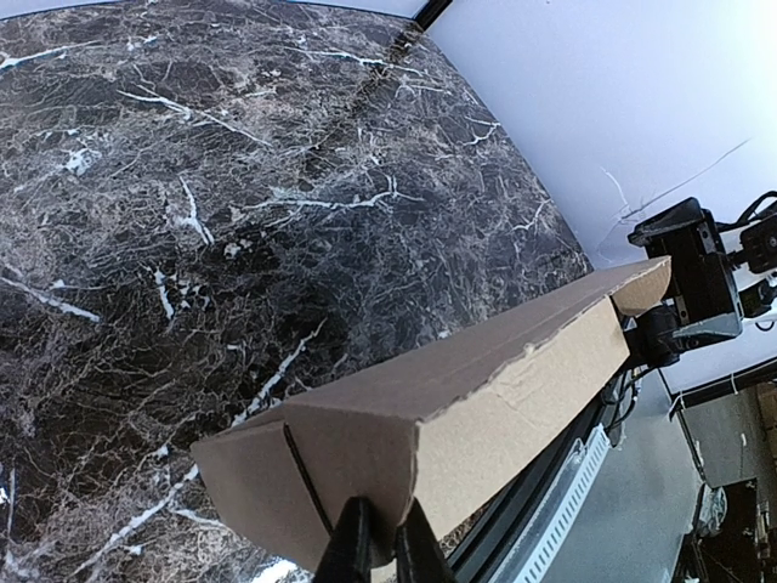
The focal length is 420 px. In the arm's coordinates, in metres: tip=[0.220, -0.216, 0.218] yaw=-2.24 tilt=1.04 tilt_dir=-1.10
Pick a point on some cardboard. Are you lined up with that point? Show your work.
Cardboard: pixel (454, 454)
Spot straight below the gripper: (210, 494)
Gap right in the picture: about 0.048 m
Gap up in the picture: about 0.019 m
Picture right, in the arm's axes = (cos(yaw), sin(yaw)) = (cos(-2.24), sin(-2.24)) = (-0.620, -0.784)
Picture up, in the arm's axes = (-sin(yaw), cos(yaw)) = (0.784, -0.620)
Move = gap right * picture right + gap up * picture up = 0.048 * (-0.620, -0.784) + 0.019 * (0.784, -0.620) = (-0.015, -0.049) m
New position = tip + move = (0.220, -0.216) + (-0.015, -0.049) = (0.205, -0.265) m
Distance to move = sqrt((-0.015)^2 + (-0.049)^2) = 0.051 m
Lined up (within 0.02 m)? 0.051 >= 0.02, so no
